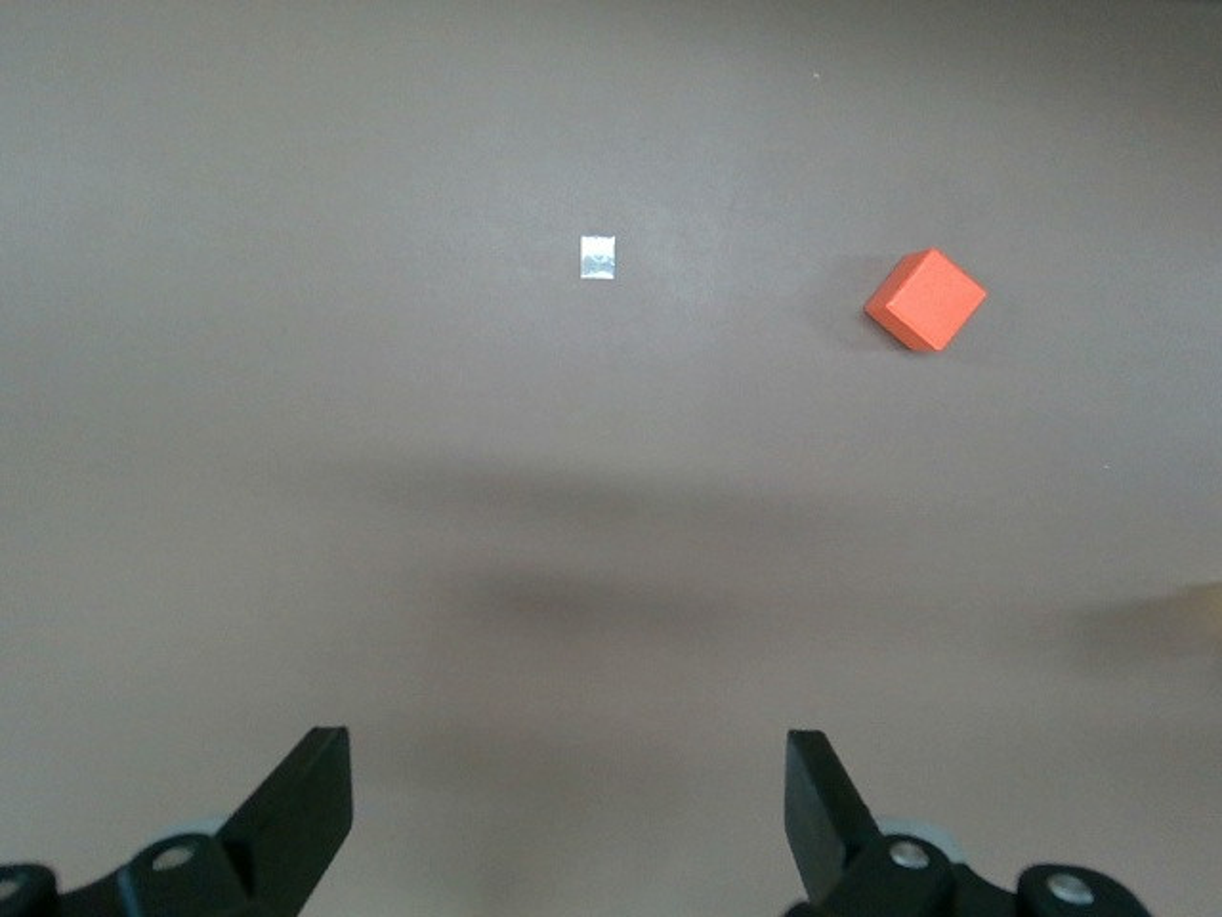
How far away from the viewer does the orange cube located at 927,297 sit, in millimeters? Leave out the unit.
488

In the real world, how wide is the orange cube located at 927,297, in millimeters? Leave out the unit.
58

